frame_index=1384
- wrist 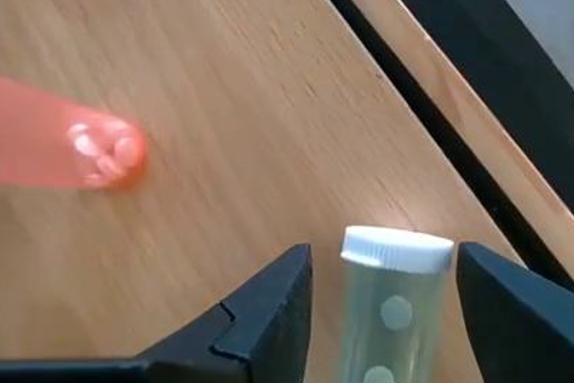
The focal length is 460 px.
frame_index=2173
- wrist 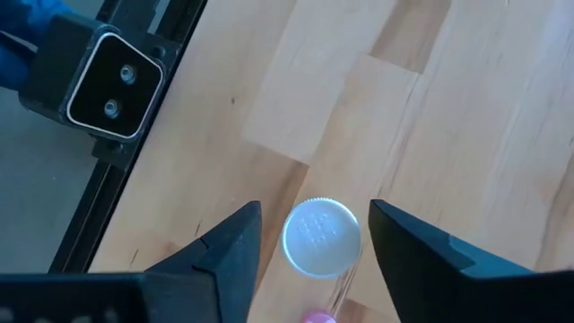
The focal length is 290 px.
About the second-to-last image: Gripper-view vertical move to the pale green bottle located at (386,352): Down
